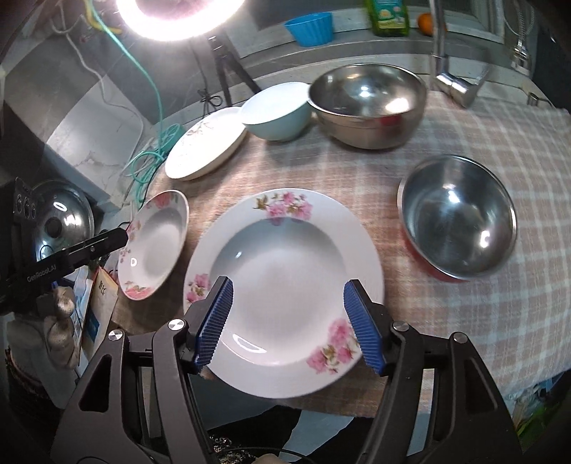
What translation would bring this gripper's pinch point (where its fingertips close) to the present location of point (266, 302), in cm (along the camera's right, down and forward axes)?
(-2.1, 3.9, 7.7)

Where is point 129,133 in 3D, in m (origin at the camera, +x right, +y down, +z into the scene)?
(-0.497, -0.292, 0.522)

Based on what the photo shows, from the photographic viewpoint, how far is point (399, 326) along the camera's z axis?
71 millimetres

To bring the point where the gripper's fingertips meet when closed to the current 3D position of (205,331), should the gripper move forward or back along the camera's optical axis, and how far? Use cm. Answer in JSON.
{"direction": "back", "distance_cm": 5.5}

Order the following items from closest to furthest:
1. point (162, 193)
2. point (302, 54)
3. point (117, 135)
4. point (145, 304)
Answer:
point (145, 304), point (162, 193), point (302, 54), point (117, 135)

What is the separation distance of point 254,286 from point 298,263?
0.169 ft

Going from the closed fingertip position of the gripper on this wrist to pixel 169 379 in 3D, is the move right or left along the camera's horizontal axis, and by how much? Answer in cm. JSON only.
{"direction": "left", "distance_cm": 3.5}

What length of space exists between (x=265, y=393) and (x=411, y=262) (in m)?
0.173

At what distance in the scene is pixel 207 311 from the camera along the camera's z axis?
0.274 ft

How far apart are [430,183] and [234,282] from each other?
0.219 meters

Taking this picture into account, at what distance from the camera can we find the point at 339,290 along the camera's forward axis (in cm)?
17.8

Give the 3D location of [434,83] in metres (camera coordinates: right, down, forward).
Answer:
(0.244, -0.235, 0.243)

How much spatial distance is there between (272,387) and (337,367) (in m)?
0.059

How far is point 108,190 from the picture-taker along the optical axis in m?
0.475

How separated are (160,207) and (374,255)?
32.5 centimetres

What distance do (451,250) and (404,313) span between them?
71mm

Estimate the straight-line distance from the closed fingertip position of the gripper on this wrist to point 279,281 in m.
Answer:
0.086

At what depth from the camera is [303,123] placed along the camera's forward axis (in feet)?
0.894

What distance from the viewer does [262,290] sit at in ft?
0.702

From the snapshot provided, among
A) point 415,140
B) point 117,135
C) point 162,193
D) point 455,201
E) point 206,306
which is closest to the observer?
point 206,306

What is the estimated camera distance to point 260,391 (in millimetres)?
148

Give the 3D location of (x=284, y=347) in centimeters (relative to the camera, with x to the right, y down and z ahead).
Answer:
(-0.2, 10.9, 17.5)

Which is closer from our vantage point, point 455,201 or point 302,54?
point 455,201

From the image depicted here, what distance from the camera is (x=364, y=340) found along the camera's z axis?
0.260 ft

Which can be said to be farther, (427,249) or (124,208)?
(124,208)

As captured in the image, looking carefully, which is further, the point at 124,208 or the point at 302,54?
the point at 124,208

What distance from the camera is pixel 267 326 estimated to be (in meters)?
0.192
